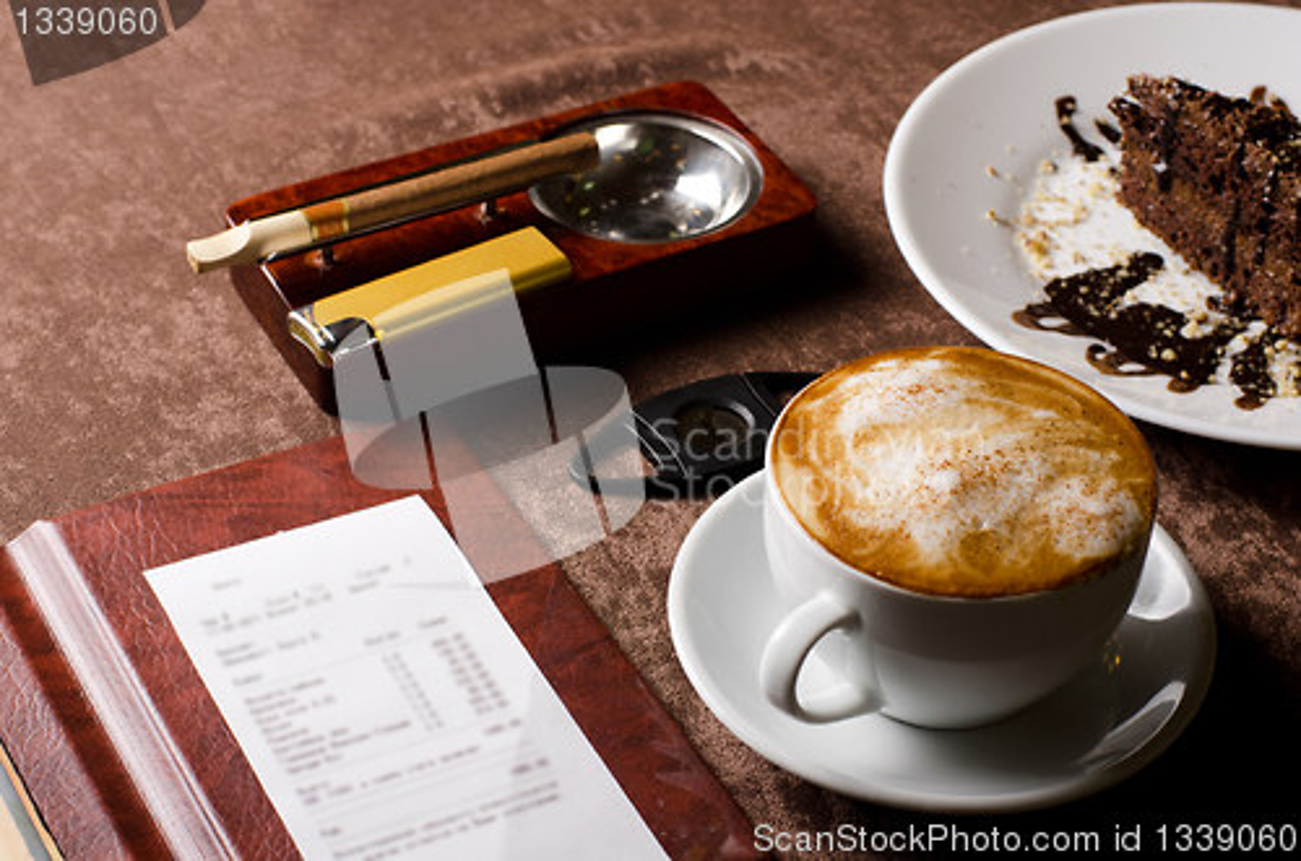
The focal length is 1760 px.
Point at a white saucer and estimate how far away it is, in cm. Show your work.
Position in the image: (945, 760)
Edge pixels: (675, 646), (1190, 719)
Size in pixels = √((1190 - 675)² + (719 - 646)²) = 520 px
True size ≈ 13.6 cm
Distance = focal length · true size / size in pixels = 1760 · 13.6 / 520 = 46.0 cm
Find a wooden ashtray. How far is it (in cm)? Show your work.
Position in the image: (581, 214)
Edge pixels: (232, 277), (810, 193)
Size in pixels = √((810 - 232)² + (277 - 193)²) = 584 px
True size ≈ 21.0 cm
Distance = focal length · true size / size in pixels = 1760 · 21.0 / 584 = 63.3 cm
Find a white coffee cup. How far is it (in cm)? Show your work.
Position in the image: (932, 625)
Edge pixels: (766, 646), (1140, 563)
Size in pixels = √((1140 - 766)² + (646 - 563)²) = 383 px
True size ≈ 9.4 cm
Distance = focal length · true size / size in pixels = 1760 · 9.4 / 383 = 43.2 cm
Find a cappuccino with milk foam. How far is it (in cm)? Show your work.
Position in the image: (964, 472)
Edge pixels: (771, 448), (1153, 498)
Size in pixels = √((1153 - 771)² + (498 - 448)²) = 385 px
True size ≈ 9.7 cm
Distance = focal length · true size / size in pixels = 1760 · 9.7 / 385 = 44.3 cm
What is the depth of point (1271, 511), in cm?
55.7
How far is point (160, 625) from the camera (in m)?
0.502
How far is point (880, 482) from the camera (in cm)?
44.3
